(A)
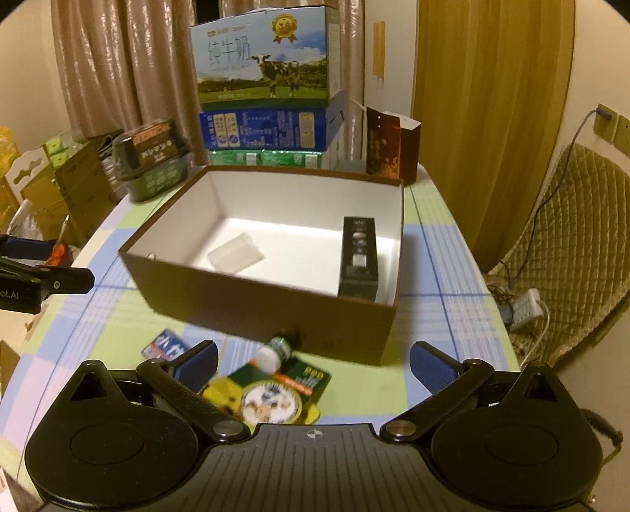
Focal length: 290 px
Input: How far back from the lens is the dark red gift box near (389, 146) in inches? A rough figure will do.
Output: ~22in
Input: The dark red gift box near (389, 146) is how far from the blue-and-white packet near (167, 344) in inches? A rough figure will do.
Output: ~21in
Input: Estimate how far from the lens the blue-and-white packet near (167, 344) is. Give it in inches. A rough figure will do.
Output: ~13in
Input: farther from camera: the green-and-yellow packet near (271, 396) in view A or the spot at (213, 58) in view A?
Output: the spot at (213, 58) in view A
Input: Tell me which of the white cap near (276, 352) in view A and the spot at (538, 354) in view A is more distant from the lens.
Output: the spot at (538, 354) in view A
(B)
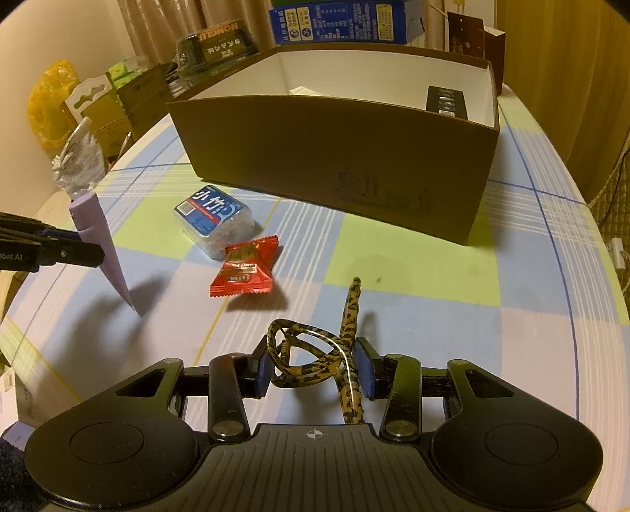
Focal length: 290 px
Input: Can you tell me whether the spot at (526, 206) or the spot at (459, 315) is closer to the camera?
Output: the spot at (459, 315)
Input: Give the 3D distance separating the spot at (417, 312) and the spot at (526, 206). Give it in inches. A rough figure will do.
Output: ~8in
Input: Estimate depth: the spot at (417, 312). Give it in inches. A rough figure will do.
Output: ~8in
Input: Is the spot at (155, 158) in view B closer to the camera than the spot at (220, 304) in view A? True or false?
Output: false
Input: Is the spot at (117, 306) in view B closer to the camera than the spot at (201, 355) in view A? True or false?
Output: false
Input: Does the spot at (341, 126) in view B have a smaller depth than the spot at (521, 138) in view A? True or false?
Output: true
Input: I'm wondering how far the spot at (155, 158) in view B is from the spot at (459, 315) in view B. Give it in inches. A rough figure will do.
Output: ~19in
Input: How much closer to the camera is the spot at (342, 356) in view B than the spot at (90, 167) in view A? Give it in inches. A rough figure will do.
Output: 35in
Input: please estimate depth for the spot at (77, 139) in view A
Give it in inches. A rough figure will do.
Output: ~40in
